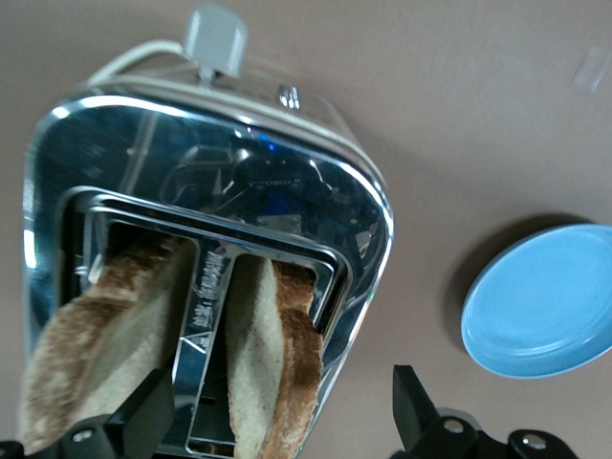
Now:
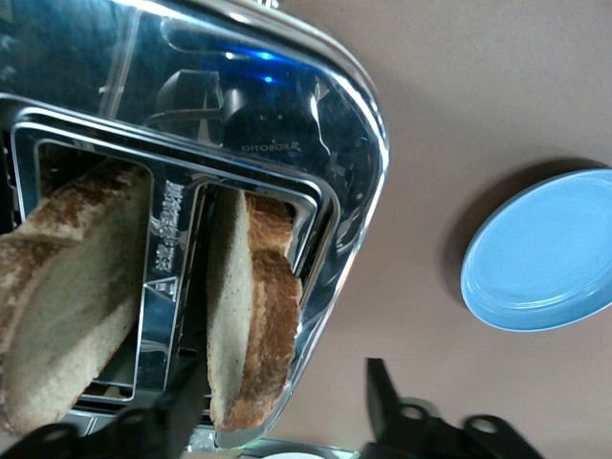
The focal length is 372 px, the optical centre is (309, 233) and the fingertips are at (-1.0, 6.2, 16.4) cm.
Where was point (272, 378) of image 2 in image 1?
[297, 423]
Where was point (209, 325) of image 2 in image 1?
[230, 374]
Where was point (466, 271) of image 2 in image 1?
[466, 319]
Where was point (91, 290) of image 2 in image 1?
[141, 345]
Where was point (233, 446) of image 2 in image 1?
out of view
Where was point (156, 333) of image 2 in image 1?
[187, 382]
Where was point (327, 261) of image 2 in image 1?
[342, 318]
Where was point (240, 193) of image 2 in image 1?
[266, 259]
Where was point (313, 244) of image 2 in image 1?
[328, 302]
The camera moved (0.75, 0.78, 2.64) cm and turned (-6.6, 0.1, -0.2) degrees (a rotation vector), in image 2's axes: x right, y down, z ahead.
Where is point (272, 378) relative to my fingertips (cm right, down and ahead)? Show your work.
In image 1: (297, 423)
Lens distortion: small
With the camera's turn undone = (297, 423) rotated by (6.6, -0.1, 0.2) degrees = (296, 372)
Shift in x = 296 − 272 = 24 px
Pixels from centre = 296 − 309 = -13 px
Depth = (focal length × move right − pixels from centre × move ahead) ÷ shift = (372 × 0.75 − (-13) × 2.64) ÷ 24 = (279 − (-34.32)) ÷ 24 = 313.32 ÷ 24 = 13.1 cm
Right of the camera = (x − centre x) × depth ÷ focal length = (272 − 309) × 13.1 ÷ 372 = -1.3 cm
Down from the camera = (y − centre y) × depth ÷ focal length = (378 − 233) × 13.1 ÷ 372 = 5.1 cm
From the fingertips = (right, down, depth) − fingertips = (-1.3, 5.1, 13.1) − (-1.0, 6.2, 16.4) = (-0.3, -1.1, -3.3) cm
Between the fingers? maybe
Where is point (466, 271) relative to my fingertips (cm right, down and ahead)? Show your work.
In image 1: (466, 319)
Lens distortion: small
With the camera's turn undone = (466, 319) rotated by (6.6, -0.1, 0.2) degrees = (462, 275)
Shift in x = 462 − 466 = -4 px, too small to triangulate
Depth by eye ≈ 36.7 cm
Right of the camera = (x − centre x) × depth ÷ focal length = (466 − 309) × 36.7 ÷ 372 = 15.5 cm
Down from the camera = (y − centre y) × depth ÷ focal length = (271 − 233) × 36.7 ÷ 372 = 3.7 cm
From the fingertips = (right, down, depth) − fingertips = (15.5, 3.7, 36.7) − (-1.0, 6.2, 16.4) = (16.5, -2.5, 20.3) cm
Between the fingers? no
